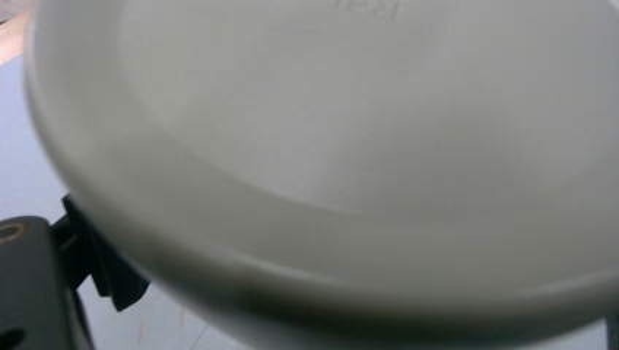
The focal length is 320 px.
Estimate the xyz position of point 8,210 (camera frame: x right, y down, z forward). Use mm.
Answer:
(-202, 24, 211)

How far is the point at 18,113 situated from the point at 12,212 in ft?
0.311

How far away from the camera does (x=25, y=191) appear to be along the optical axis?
0.219 metres

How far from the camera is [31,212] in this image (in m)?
0.211

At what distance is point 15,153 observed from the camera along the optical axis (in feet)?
0.771

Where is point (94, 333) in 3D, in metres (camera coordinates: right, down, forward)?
(-0.119, 0.087, 0.173)

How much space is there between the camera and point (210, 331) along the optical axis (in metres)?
0.176

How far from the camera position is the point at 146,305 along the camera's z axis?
0.182m

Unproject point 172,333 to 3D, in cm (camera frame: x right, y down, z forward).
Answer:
(-7.6, 8.8, 17.4)

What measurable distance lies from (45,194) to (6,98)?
11.3 centimetres

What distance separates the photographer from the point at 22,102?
0.260 m

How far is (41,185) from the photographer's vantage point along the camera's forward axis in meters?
0.221

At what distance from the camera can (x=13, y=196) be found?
0.712 ft

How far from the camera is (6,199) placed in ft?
0.708
